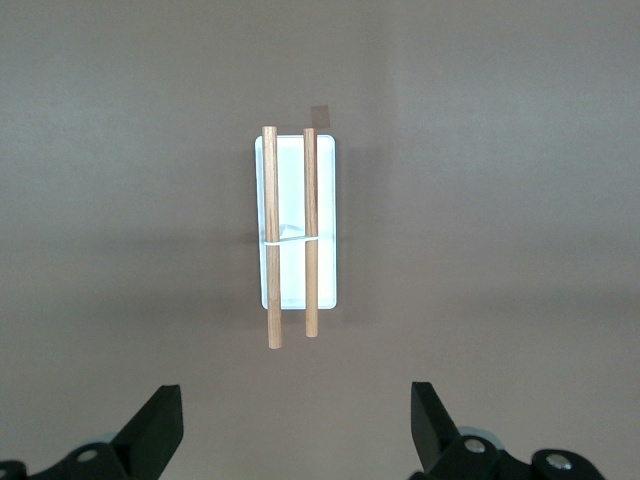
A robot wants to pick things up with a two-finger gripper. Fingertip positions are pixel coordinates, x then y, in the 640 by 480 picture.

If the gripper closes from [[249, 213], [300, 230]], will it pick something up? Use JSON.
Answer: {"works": true}

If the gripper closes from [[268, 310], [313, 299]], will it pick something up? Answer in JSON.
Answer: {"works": false, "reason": "off_balance"}

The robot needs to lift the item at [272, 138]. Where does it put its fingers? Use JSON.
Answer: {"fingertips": [[257, 241], [292, 241]]}

